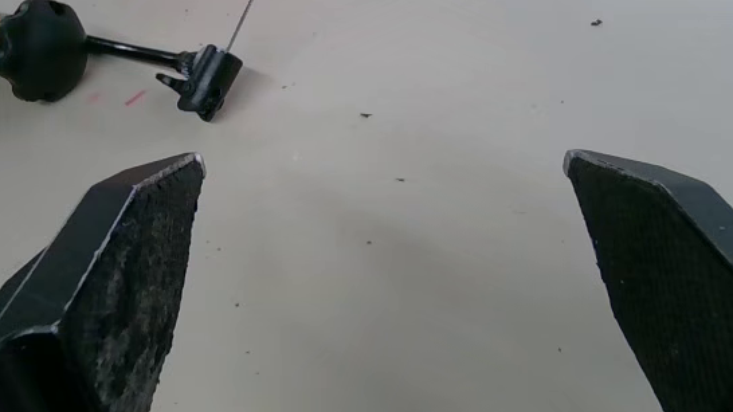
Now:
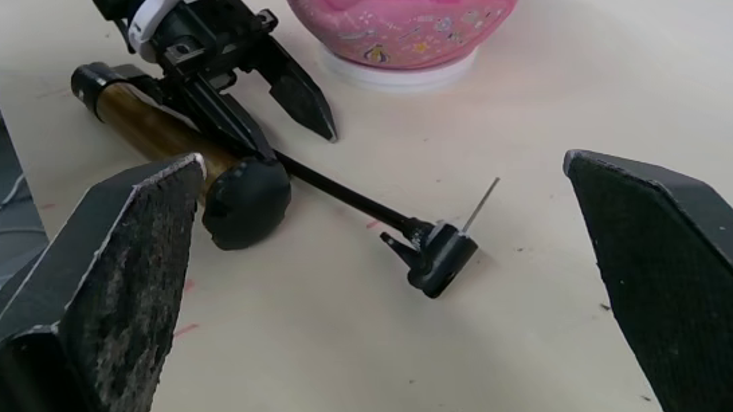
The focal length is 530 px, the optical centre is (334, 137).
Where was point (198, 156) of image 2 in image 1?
on the gripper
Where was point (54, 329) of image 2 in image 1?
on the gripper
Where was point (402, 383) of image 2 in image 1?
hidden
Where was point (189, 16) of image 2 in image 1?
out of view
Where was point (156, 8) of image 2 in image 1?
out of view
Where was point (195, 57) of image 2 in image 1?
out of view
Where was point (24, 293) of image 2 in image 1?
on the gripper
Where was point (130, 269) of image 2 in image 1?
on the gripper
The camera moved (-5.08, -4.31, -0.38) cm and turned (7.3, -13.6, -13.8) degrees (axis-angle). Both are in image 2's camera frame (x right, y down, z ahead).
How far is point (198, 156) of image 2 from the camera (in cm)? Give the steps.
In image 1: it moves with the camera, so can't triangulate
Depth ≈ 9.8 cm
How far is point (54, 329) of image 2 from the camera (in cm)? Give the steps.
In image 1: it moves with the camera, so can't triangulate
Depth ≈ 5.5 cm
